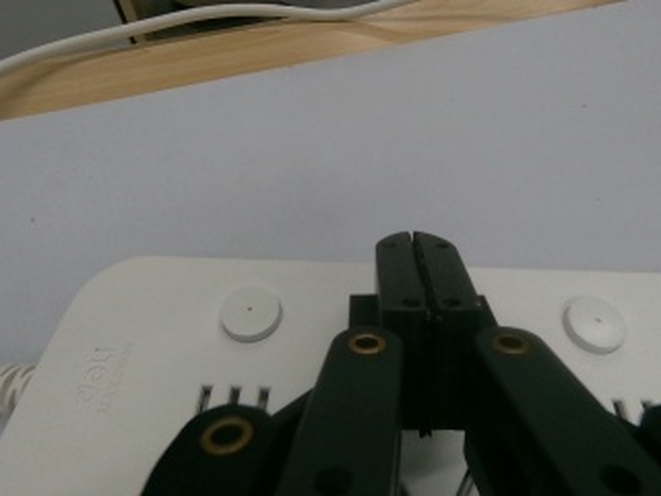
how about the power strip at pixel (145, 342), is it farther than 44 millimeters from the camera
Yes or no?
Yes.
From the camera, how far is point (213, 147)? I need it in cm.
Approx. 20.1 centimeters.
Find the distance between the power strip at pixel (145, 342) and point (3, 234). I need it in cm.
Approx. 10.5 centimeters.
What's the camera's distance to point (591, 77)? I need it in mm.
Approx. 227 millimeters.
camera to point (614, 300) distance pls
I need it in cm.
Approx. 10.8 centimeters.
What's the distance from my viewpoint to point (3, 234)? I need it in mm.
Approx. 173 millimeters.
